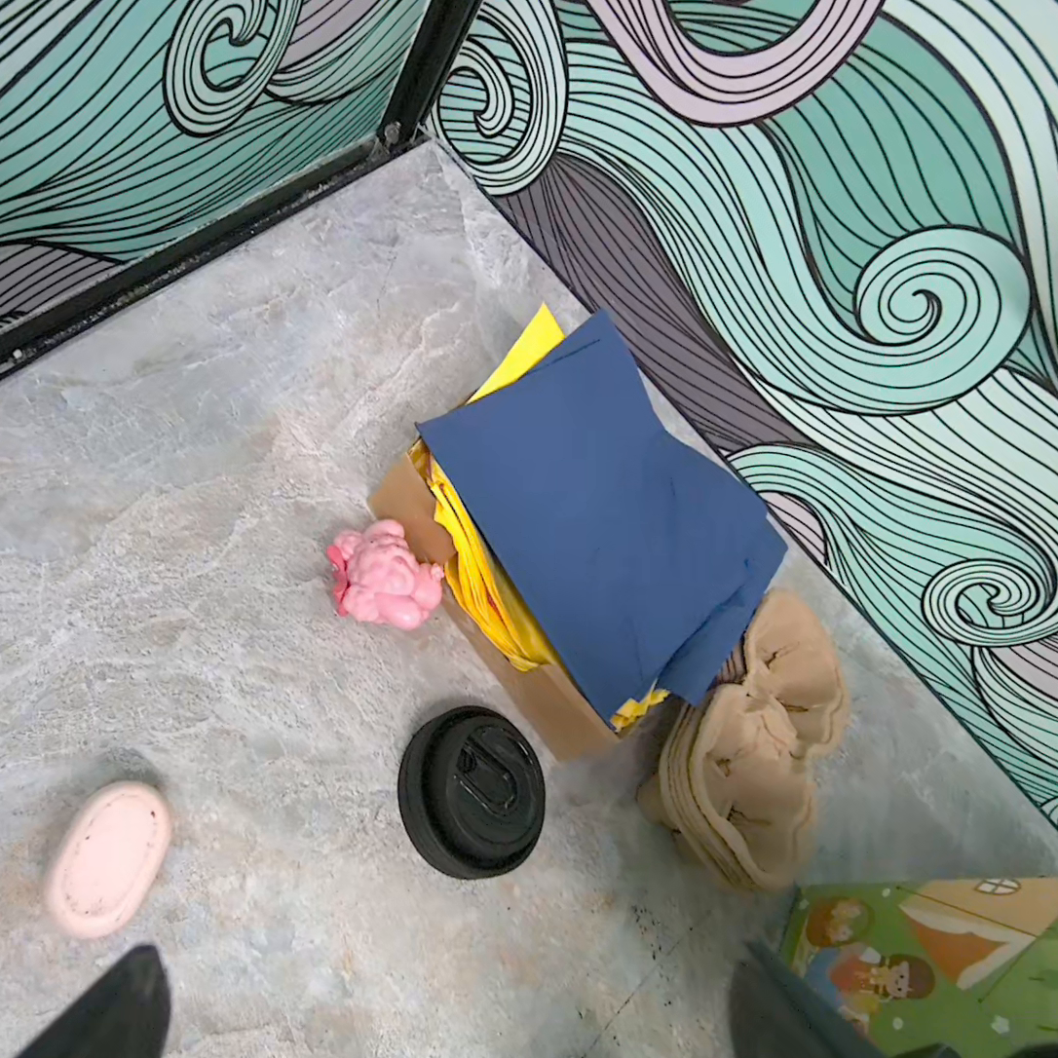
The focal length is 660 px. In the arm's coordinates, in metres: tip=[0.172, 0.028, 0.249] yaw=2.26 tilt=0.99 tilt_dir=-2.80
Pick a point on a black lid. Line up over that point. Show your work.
Black lid: pixel (473, 800)
Where the gripper would land: (182, 942)
Error right in the image ≈ 0.134 m
Error up in the image ≈ 0.062 m
Image right, in the arm's axes = (cos(yaw), sin(yaw)) = (cos(2.26), sin(2.26)) = (-0.636, 0.772)
Image up, in the arm's axes = (-sin(yaw), cos(yaw)) = (-0.772, -0.636)
Move = error right × image right + error up × image up = 0.134 × (-0.636, 0.772) + 0.062 × (-0.772, -0.636) = (-0.133, 0.064) m
New position = tip + move = (0.172, 0.028) + (-0.133, 0.064) = (0.039, 0.092) m
Length of the move = √((-0.133)² + 0.064²) = 0.148 m
Lined up before moving (within 0.02 m)? 0.148 ≥ 0.02, so no
